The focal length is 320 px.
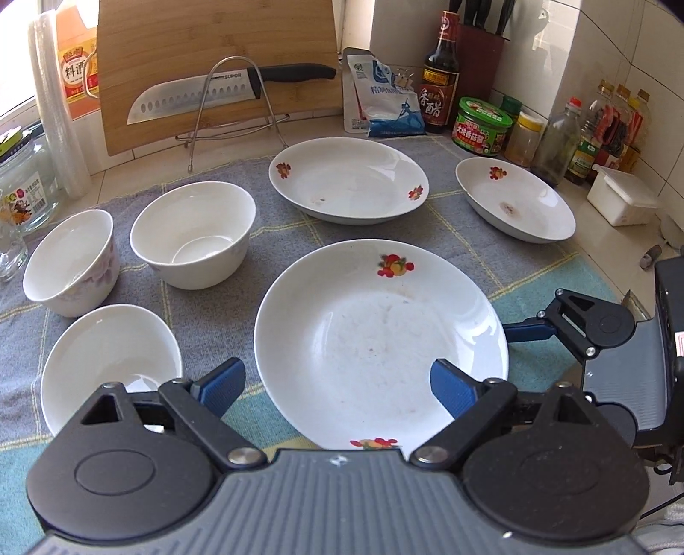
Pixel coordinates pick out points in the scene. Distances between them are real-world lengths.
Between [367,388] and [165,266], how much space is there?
170mm

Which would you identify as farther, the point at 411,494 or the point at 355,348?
the point at 355,348

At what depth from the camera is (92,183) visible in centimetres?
37.3

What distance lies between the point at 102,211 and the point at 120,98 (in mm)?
195

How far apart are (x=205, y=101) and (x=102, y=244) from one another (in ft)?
0.776

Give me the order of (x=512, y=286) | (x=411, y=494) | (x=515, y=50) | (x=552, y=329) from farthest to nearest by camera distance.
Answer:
(x=515, y=50) > (x=512, y=286) > (x=552, y=329) > (x=411, y=494)

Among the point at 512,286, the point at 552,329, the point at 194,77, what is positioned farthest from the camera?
the point at 194,77

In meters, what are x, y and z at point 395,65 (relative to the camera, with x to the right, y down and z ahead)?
(0.115, -0.446, 0.520)

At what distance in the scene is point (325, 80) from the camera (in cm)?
41.1

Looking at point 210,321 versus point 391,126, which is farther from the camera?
point 391,126

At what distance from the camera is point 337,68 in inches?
16.15

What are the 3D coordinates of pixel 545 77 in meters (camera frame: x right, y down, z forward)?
(0.392, -0.394, 0.406)

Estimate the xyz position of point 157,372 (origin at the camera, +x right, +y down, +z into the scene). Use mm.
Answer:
(-127, 61, 193)

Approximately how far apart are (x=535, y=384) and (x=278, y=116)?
1.809 feet

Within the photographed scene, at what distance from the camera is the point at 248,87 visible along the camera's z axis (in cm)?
36.4

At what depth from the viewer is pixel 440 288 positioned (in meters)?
0.263

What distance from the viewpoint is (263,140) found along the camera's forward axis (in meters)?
0.457

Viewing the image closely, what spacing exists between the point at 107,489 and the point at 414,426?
0.191 m

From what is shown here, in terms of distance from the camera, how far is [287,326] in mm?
226

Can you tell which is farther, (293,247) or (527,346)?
(293,247)

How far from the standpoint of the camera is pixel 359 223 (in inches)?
12.16

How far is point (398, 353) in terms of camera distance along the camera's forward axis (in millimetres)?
235

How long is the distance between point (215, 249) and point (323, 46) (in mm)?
361
